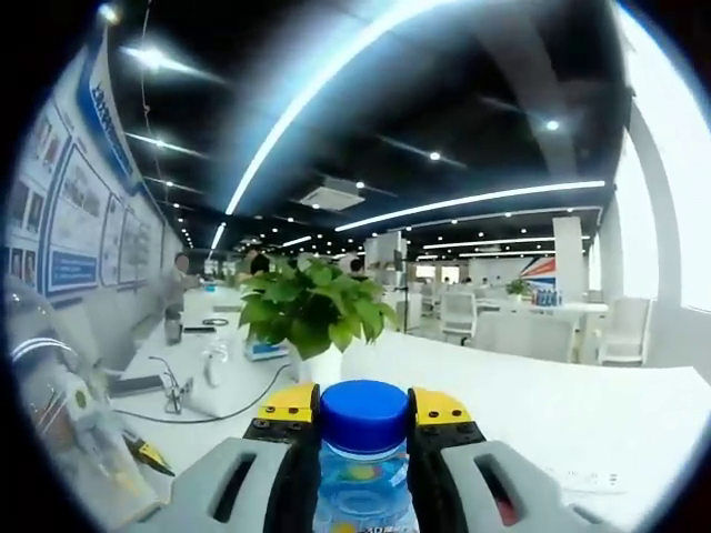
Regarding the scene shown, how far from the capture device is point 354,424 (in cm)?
7.8

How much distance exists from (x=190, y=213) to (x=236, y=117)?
3.436 meters

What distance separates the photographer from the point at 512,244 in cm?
434.9

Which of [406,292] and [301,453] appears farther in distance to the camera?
[406,292]

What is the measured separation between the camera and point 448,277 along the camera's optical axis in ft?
15.526

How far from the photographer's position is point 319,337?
470 millimetres

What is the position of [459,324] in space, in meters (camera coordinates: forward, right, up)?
(2.607, 1.128, -0.608)

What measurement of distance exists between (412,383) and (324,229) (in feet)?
16.094

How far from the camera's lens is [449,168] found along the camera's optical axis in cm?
301.7

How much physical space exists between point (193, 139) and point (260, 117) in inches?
45.23

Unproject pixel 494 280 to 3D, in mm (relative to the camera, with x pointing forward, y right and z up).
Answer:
(4420, 2735, -138)

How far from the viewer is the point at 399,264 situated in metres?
4.137

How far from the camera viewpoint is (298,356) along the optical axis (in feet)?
1.730

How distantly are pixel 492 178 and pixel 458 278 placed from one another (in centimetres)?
227.5

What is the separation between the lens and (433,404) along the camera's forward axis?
8.2 centimetres

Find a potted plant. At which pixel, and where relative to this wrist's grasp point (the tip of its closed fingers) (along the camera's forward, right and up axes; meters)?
(313, 311), offset (0.341, -0.115, -0.021)

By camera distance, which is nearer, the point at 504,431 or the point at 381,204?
the point at 504,431

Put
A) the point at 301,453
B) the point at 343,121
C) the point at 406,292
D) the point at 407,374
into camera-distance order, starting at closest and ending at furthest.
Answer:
the point at 301,453 → the point at 407,374 → the point at 343,121 → the point at 406,292
